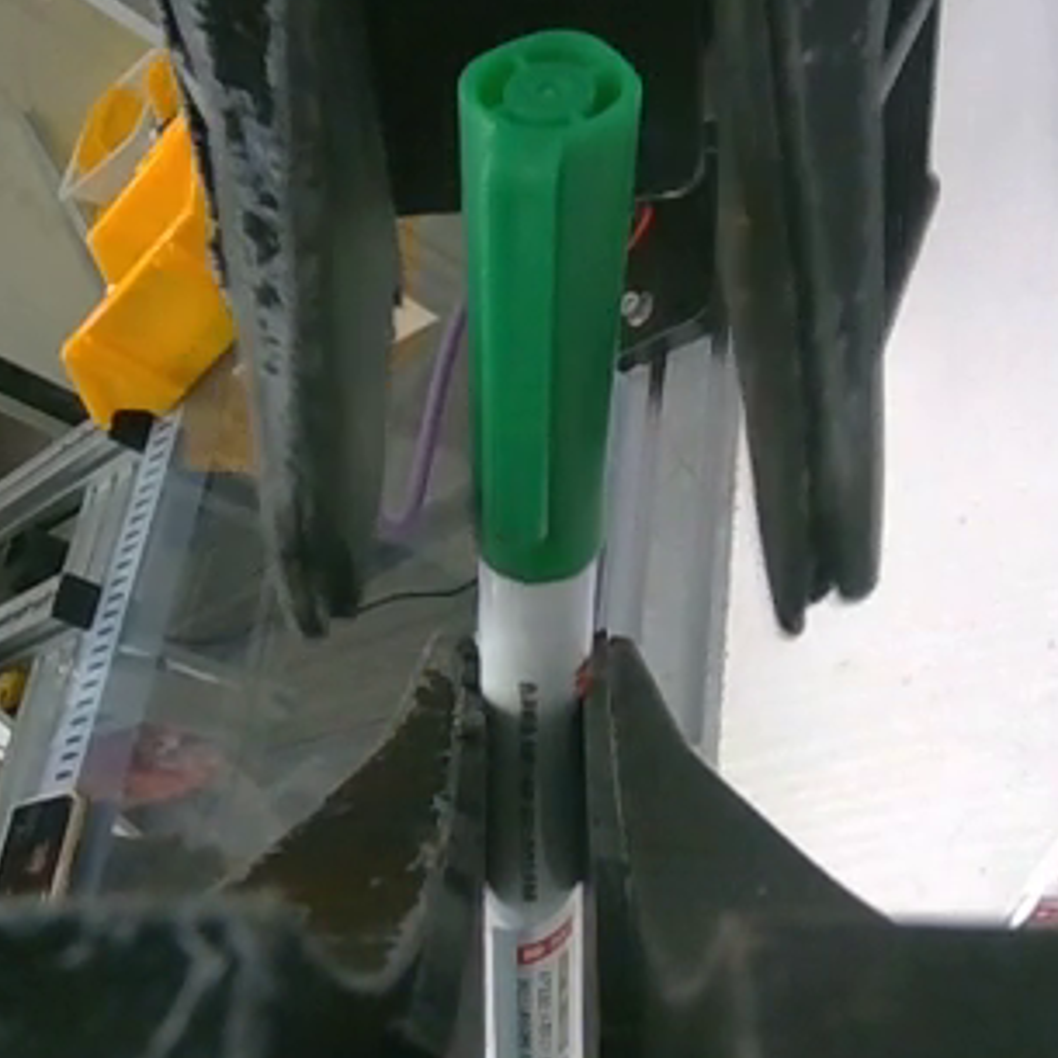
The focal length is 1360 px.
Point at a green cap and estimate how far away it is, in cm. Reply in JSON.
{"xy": [546, 102], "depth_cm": 8.9}
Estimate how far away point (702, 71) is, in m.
0.158
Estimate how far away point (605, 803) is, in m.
0.096
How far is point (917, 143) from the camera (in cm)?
15.3
